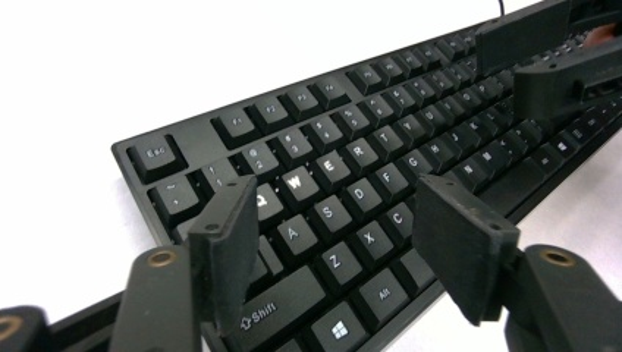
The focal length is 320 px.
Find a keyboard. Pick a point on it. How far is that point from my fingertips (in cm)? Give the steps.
Where the fingertips would meet: pixel (338, 197), depth ≈ 11.4 cm
Keyboard: pixel (338, 138), depth ≈ 15.9 cm
Forward = object depth - fingertip depth = 15.9 - 11.4 = 4.5 cm
Right of the fingertips ≈ 0.4 cm
Down from the fingertips ≈ -2.6 cm
Distance = sqrt(forward^2 + right^2 + down^2) = sqrt(4.5^2 + 0.4^2 + (-2.6)^2) = 5.2 cm
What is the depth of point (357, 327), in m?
0.12
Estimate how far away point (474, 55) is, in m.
0.23
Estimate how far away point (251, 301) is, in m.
0.12
